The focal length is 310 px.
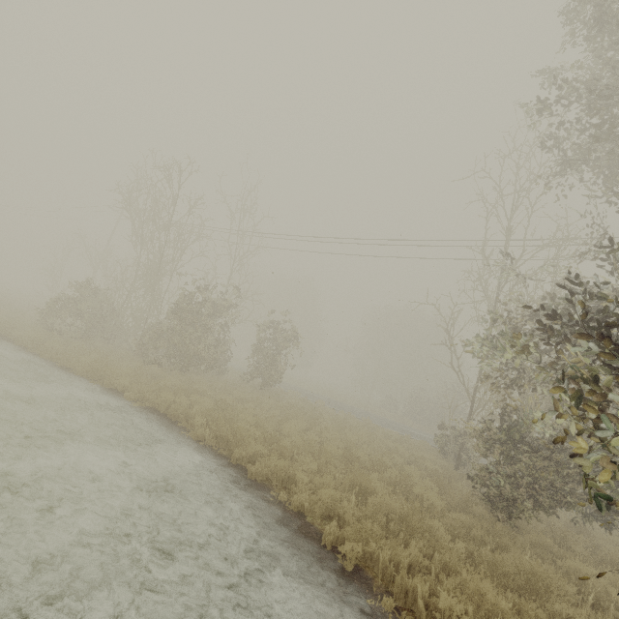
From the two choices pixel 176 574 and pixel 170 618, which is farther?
pixel 176 574

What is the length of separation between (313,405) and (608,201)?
16.8 metres

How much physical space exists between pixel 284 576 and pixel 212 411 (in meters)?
6.29

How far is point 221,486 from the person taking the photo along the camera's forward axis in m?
6.64

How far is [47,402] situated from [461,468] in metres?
16.8

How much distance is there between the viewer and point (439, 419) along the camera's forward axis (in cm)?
2972

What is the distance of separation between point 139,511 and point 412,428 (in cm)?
2386

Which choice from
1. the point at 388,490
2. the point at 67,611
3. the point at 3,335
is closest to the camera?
the point at 67,611

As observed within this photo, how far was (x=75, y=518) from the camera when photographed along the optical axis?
4.73m

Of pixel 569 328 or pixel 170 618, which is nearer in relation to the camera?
pixel 170 618

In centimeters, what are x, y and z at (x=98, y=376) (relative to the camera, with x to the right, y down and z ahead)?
(-812, 258, 1190)

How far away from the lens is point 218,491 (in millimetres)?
6414

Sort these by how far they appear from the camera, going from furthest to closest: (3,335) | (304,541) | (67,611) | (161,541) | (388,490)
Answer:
1. (3,335)
2. (388,490)
3. (304,541)
4. (161,541)
5. (67,611)

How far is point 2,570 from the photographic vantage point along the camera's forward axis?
3.62 m

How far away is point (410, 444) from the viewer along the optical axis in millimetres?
15352

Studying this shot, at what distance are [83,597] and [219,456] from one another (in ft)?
15.2

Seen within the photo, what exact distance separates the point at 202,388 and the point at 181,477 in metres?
7.71

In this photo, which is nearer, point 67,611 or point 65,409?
point 67,611

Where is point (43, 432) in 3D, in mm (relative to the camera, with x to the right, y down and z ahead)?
(-6047, 2798, 7023)

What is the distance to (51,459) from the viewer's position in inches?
240

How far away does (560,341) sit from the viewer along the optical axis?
5.18m

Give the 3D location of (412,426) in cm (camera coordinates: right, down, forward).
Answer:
(967, 1094, 2906)

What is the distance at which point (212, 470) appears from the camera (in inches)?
286
